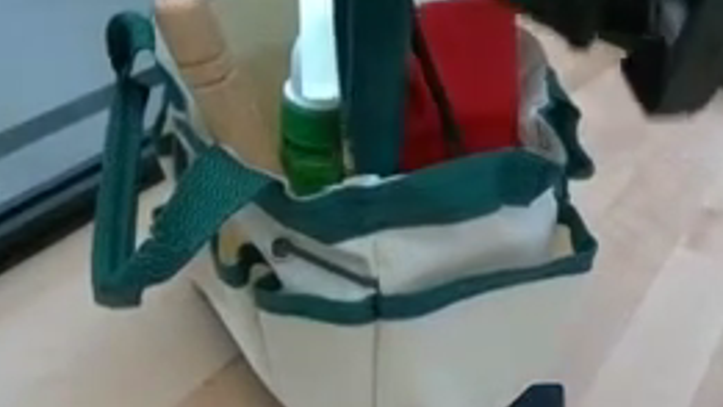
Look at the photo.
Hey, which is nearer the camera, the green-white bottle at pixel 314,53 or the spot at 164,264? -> spot at 164,264
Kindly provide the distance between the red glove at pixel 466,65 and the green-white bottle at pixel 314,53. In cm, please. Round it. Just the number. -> 6
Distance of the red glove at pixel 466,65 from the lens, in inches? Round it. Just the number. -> 13
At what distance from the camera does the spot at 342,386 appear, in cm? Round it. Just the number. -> 31
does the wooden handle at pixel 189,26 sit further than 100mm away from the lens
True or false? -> true
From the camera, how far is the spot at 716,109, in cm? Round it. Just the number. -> 65
